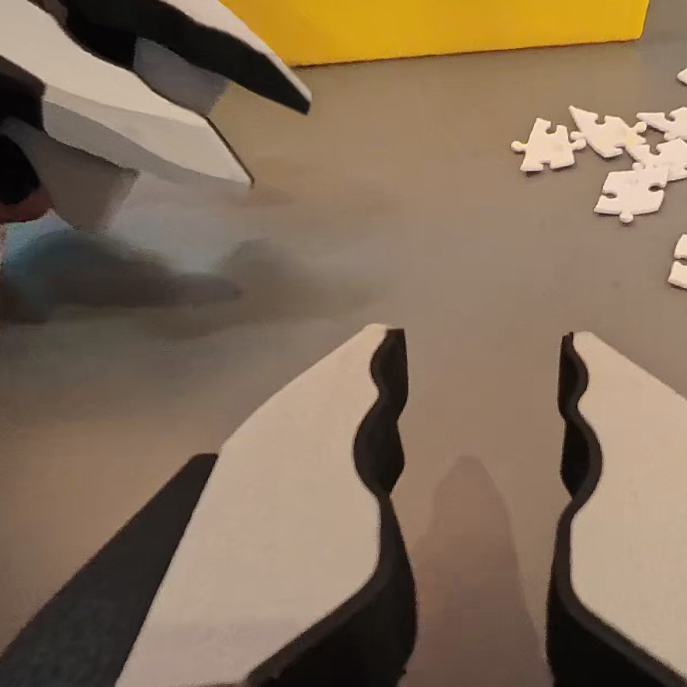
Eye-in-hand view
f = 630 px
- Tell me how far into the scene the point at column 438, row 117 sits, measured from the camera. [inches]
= 12.9
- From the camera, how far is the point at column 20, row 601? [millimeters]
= 209
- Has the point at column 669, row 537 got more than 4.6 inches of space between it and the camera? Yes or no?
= No.
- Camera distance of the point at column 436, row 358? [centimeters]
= 22.8
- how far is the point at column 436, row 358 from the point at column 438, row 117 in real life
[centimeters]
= 15.7
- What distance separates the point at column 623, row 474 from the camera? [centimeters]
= 8.0
